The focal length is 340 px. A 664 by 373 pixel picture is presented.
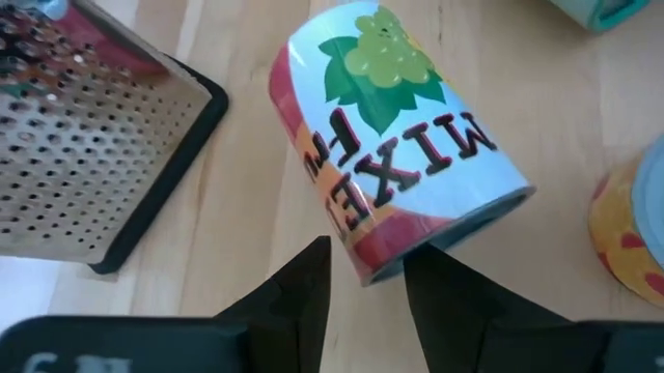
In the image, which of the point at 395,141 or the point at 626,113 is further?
the point at 626,113

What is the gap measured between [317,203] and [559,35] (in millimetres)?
135

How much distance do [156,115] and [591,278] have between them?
205 mm

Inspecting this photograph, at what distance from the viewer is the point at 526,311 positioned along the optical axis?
60 millimetres

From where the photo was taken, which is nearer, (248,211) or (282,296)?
(282,296)

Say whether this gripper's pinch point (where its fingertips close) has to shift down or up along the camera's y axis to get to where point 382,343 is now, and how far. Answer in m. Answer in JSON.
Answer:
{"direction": "down", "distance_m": 0.046}

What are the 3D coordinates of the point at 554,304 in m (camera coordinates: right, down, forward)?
(0.083, 0.043, 0.126)

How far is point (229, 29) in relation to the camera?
0.702 feet

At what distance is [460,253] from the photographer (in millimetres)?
140

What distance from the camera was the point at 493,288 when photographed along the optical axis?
7.0cm

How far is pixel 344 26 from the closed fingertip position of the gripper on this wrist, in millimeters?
74

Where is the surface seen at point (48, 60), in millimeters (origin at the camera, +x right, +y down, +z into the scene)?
(-109, -49, 126)

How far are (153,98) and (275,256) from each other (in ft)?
0.32

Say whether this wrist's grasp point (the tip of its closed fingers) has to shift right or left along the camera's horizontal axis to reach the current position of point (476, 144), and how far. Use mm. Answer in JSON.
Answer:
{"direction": "right", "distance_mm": 30}

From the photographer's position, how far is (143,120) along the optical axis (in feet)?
0.54

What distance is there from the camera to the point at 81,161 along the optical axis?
0.501 ft

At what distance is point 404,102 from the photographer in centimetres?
9.8

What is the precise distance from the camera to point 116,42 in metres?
0.14

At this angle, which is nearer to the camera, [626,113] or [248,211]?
[626,113]

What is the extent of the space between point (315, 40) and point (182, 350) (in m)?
0.10

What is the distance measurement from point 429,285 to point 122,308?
18.0 cm

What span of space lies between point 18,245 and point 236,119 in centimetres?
11.4

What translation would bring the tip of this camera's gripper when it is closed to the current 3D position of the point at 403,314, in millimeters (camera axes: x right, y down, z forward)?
(19, 33, 32)

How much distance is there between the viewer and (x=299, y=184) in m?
0.17

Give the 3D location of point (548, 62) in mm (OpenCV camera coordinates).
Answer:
(96, -57, 149)

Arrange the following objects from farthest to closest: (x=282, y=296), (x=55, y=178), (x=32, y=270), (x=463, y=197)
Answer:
(x=32, y=270)
(x=55, y=178)
(x=463, y=197)
(x=282, y=296)

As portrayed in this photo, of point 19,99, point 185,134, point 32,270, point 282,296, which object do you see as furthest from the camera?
point 32,270
